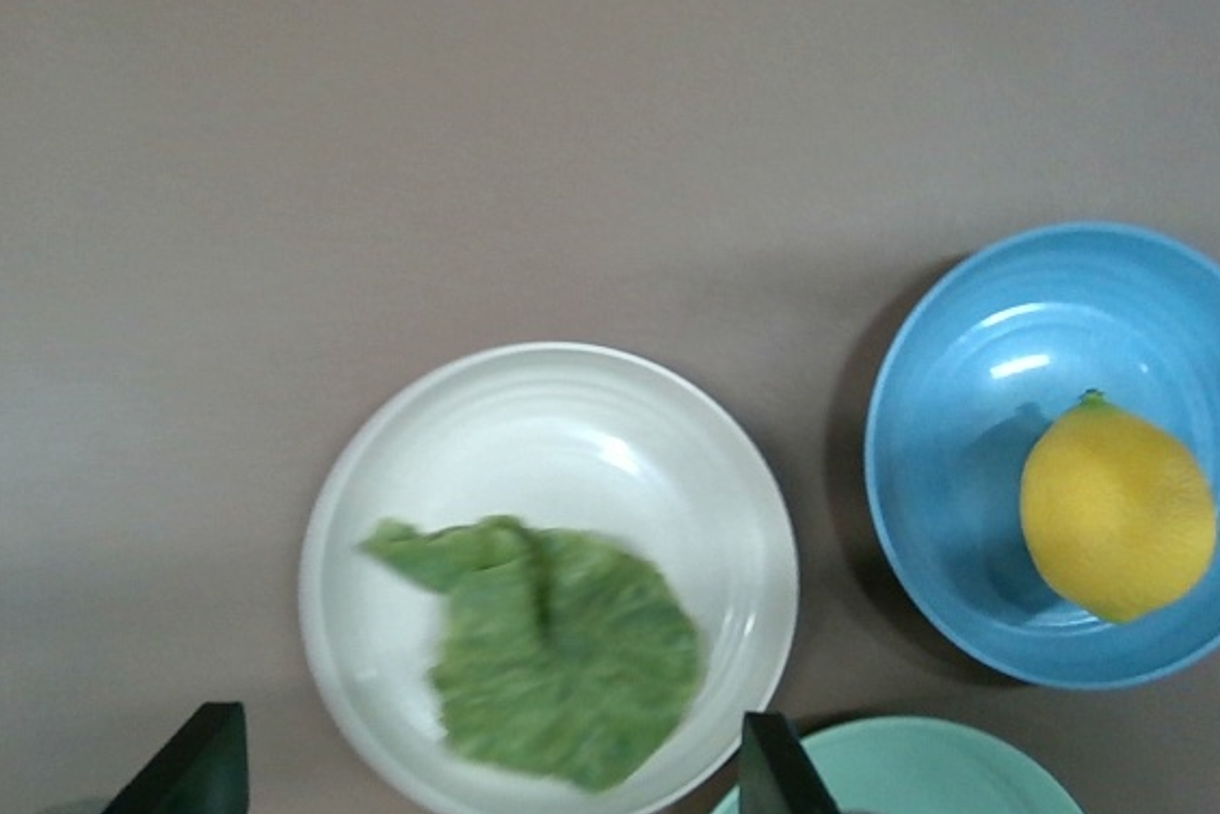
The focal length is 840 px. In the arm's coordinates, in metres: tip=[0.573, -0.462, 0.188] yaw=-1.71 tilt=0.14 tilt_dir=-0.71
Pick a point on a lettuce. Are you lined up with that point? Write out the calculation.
Lettuce: pixel (552, 652)
Where the gripper would land: (491, 602)
Error right in the picture ~ 0.024 m
Error up in the picture ~ -0.022 m
Picture right, in the arm's axes = (cos(yaw), sin(yaw)) = (cos(-1.71), sin(-1.71)) = (-0.139, -0.990)
Picture up, in the arm's axes = (-sin(yaw), cos(yaw)) = (0.990, -0.139)
Move = error right * picture right + error up * picture up = 0.024 * (-0.139, -0.990) + (-0.022) * (0.990, -0.139) = (-0.025, -0.021) m
Target = tip + move = (0.573, -0.462) + (-0.025, -0.021) = (0.548, -0.483) m
Length of the move = sqrt((-0.025)**2 + (-0.021)**2) = 0.033 m
Lined up (within 0.02 m)? 0.033 >= 0.02, so no
